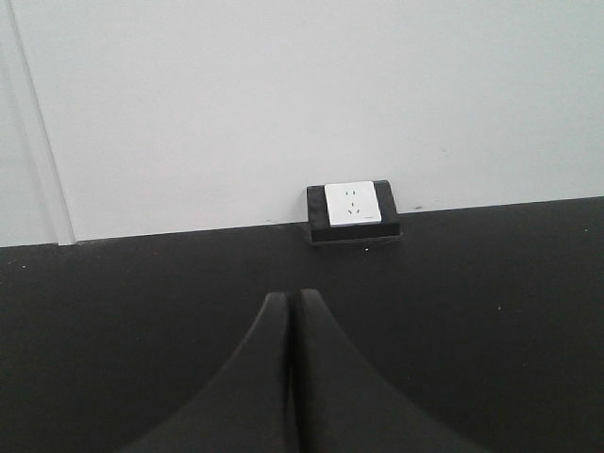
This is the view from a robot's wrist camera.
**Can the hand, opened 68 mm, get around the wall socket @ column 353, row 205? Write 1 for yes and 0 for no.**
0

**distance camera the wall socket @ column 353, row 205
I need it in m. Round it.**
0.78 m

